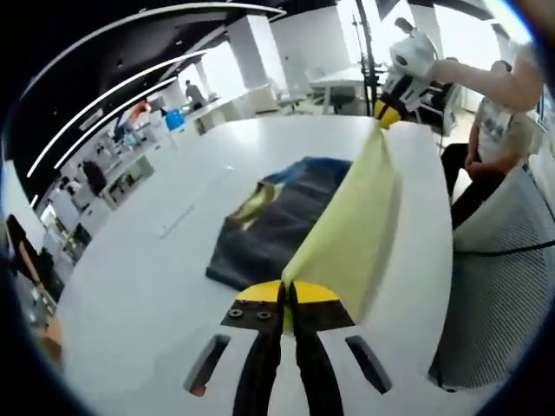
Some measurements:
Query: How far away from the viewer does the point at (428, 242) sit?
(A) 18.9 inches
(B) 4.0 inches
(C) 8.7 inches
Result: (C)
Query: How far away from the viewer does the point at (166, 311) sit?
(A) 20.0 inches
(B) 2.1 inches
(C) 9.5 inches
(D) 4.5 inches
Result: (C)
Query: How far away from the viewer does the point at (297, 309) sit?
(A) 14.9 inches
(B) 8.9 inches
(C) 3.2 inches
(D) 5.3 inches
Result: (C)
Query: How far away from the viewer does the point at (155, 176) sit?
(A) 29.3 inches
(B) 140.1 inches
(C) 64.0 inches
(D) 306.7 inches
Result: (A)
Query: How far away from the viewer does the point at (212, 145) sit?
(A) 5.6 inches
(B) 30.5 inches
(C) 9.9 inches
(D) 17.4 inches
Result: (B)
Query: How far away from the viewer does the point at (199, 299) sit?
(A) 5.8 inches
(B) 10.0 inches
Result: (B)
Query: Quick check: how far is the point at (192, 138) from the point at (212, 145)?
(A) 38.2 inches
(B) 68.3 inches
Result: (B)
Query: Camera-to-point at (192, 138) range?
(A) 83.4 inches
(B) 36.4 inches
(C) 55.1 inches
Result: (A)
